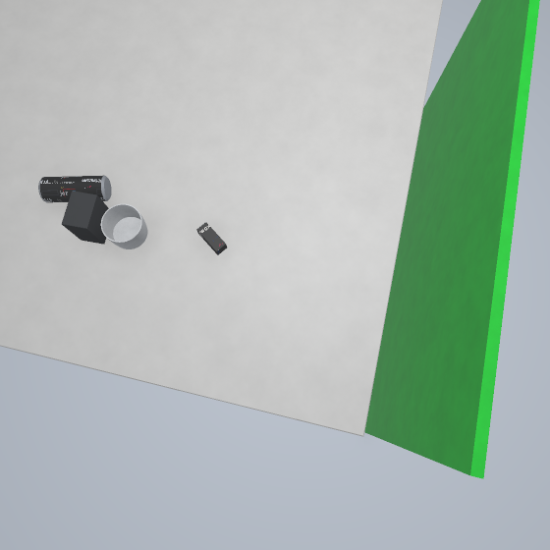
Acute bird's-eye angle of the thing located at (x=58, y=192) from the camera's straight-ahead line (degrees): 86 degrees
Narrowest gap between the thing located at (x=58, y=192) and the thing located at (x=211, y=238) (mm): 201 millimetres
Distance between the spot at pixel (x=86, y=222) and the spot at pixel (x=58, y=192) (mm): 129 millimetres
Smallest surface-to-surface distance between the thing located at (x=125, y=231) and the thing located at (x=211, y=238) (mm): 104 millimetres
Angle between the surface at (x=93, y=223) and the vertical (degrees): 1 degree
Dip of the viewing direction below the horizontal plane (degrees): 76 degrees
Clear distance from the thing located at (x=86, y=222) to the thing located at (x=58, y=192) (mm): 9 millimetres
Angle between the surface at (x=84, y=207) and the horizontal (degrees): 0 degrees
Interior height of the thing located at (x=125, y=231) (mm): 56 millimetres
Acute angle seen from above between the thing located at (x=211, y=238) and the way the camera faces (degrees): 43 degrees
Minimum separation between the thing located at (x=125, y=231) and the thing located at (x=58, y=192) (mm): 40 millimetres
